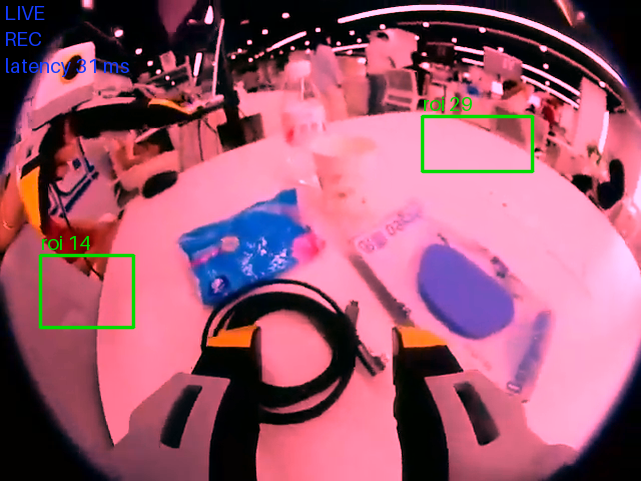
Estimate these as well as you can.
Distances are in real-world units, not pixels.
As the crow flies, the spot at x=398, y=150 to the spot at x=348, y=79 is 443.5 cm.
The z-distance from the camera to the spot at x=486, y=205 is 24.4 cm.
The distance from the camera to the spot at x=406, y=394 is 6.1 cm.
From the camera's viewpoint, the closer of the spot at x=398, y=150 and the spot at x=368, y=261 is the spot at x=368, y=261.
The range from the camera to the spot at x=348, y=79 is 354.4 cm.
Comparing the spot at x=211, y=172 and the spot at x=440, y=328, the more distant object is the spot at x=211, y=172.
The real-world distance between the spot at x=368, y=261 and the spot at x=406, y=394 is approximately 12.3 cm.
